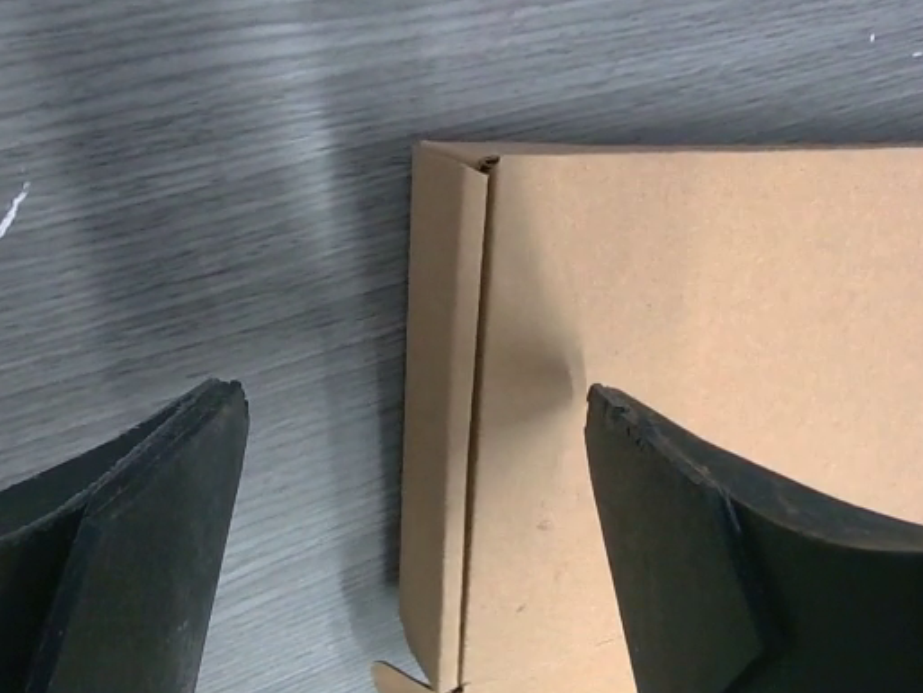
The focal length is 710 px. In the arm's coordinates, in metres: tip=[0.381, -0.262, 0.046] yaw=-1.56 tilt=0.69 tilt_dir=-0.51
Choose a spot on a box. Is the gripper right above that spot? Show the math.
Box: at (797, 305)
Where the gripper would land: (369, 351)
Error right in the image ~ 0.105 m
Error up in the image ~ 0.010 m
Image right, in the arm's axes = (cos(yaw), sin(yaw)) = (cos(-1.56), sin(-1.56)) = (0.011, -1.000)
Image up, in the arm's axes = (-sin(yaw), cos(yaw)) = (1.000, 0.011)
Move = error right * image right + error up * image up = 0.105 * (0.011, -1.000) + 0.010 * (1.000, 0.011) = (0.011, -0.105) m
Goal = tip + move = (0.381, -0.262) + (0.011, -0.105) = (0.392, -0.367) m
Distance to move = sqrt(0.011**2 + (-0.105)**2) = 0.106 m
Lined up (within 0.02 m)? 0.106 >= 0.02, so no
